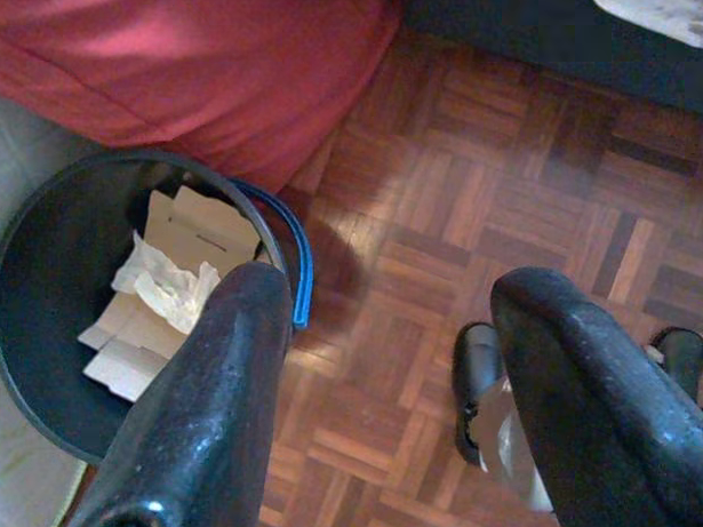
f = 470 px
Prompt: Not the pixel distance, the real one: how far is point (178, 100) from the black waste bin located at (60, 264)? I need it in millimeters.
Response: about 224 mm

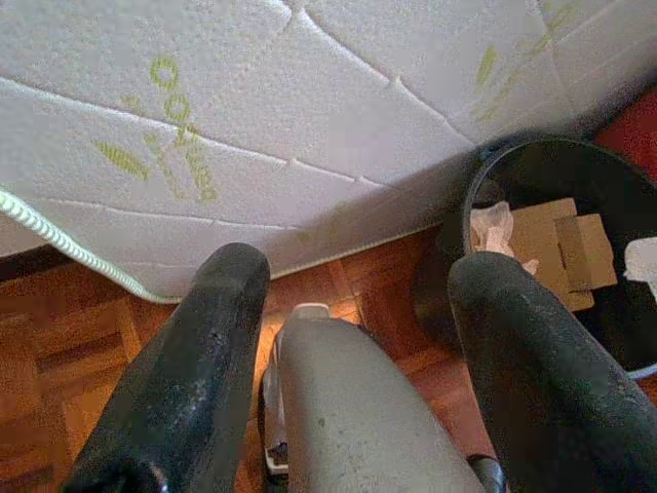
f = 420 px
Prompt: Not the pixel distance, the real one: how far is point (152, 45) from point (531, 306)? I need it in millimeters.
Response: about 200 mm

